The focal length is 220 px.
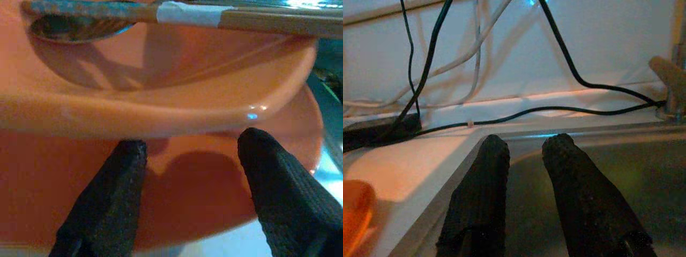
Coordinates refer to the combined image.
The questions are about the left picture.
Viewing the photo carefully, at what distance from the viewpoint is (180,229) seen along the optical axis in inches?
3.26

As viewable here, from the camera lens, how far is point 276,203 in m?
0.07

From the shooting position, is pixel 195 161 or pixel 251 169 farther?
pixel 195 161

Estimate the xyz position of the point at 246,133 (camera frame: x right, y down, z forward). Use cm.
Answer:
(3.2, 0.1, 9.4)

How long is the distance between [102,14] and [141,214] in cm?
9.3

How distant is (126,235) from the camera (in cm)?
7.0

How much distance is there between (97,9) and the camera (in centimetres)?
10.3

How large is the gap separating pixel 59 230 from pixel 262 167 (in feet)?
0.22

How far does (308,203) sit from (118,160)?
0.194ft

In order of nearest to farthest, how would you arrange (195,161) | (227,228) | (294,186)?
1. (294,186)
2. (227,228)
3. (195,161)

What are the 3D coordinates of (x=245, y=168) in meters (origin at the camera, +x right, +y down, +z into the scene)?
(0.031, 0.016, 0.092)

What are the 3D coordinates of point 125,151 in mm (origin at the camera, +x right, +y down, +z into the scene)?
(-18, 8, 81)

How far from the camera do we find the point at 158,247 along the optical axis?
79 millimetres

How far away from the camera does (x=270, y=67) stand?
7.6 cm

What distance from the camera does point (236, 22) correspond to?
0.249 ft

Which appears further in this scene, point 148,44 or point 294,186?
point 148,44

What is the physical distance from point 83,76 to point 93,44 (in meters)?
0.02

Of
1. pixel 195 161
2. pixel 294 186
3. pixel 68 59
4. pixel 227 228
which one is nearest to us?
pixel 294 186

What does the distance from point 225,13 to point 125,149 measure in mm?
62

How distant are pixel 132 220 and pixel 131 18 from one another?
0.09 meters

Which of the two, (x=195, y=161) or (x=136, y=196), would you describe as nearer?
(x=136, y=196)

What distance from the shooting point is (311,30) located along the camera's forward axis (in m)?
0.07

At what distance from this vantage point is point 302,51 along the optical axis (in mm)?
72
